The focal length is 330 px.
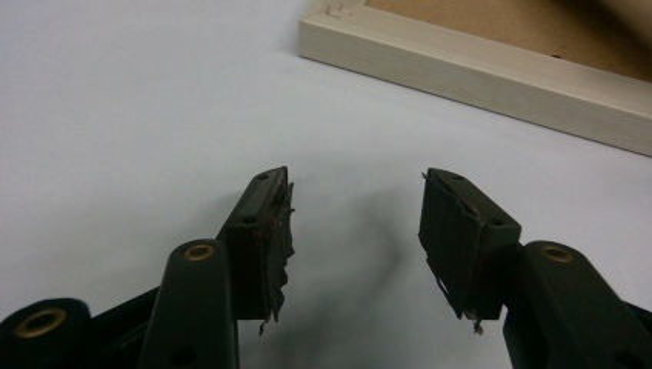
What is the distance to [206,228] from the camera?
129 millimetres

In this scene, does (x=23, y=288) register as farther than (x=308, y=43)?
No

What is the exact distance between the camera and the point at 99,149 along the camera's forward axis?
142mm

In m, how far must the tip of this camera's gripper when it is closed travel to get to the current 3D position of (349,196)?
0.028

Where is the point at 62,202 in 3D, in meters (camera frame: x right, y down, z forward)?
(-0.103, 0.007, 0.129)

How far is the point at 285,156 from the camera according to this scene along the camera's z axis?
149 mm

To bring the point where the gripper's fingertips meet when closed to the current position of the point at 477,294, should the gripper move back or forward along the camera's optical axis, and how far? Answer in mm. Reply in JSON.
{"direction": "back", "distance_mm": 39}

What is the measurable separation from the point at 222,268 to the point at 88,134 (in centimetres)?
12.3

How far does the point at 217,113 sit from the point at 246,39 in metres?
0.055

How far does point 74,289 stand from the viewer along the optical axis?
114mm

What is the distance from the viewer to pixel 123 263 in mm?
120

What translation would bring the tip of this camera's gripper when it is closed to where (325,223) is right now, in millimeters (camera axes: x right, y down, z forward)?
(-10, 8, 21)

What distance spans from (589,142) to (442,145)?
80 millimetres

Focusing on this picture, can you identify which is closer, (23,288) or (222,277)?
(222,277)

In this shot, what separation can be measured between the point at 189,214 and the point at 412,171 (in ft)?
0.316

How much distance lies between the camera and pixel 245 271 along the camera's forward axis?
0.074m

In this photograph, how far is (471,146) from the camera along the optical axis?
0.161 meters

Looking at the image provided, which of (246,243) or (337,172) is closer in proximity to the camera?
(246,243)

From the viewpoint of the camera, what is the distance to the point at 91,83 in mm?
159

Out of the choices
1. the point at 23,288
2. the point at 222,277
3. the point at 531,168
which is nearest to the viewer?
the point at 222,277

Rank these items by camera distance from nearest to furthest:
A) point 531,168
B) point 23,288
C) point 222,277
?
point 222,277 → point 23,288 → point 531,168

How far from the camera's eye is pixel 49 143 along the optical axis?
141 millimetres

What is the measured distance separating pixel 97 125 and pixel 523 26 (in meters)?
0.240

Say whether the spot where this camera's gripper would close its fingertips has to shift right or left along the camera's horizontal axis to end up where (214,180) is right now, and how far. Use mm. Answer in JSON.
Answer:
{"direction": "left", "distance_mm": 56}

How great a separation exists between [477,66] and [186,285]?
162 mm

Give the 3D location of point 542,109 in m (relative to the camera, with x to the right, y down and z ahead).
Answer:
(0.108, -0.038, 0.166)

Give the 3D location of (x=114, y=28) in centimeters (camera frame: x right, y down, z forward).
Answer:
(-11.5, -8.5, 18.0)
